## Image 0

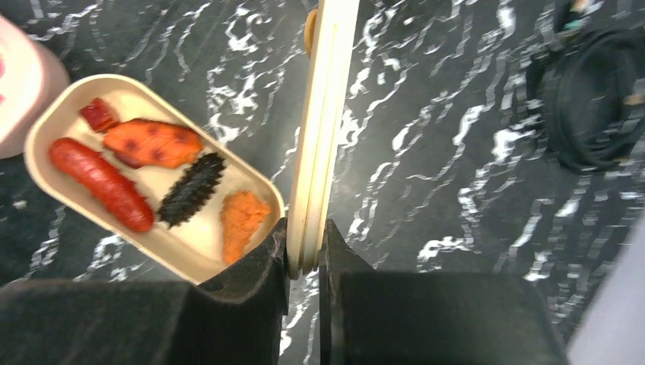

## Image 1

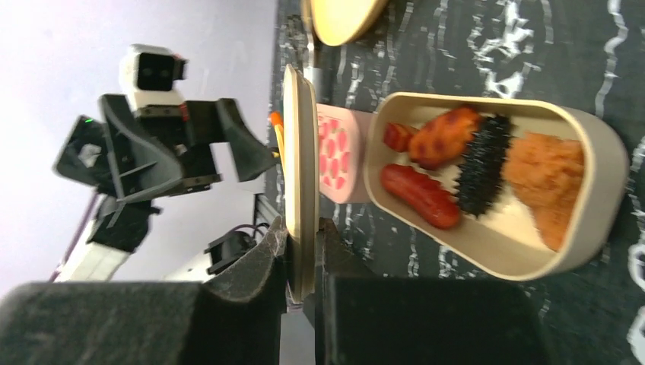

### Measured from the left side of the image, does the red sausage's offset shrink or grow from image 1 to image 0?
Shrink

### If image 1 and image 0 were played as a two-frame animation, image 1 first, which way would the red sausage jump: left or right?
Left

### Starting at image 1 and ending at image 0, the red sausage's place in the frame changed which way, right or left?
Left

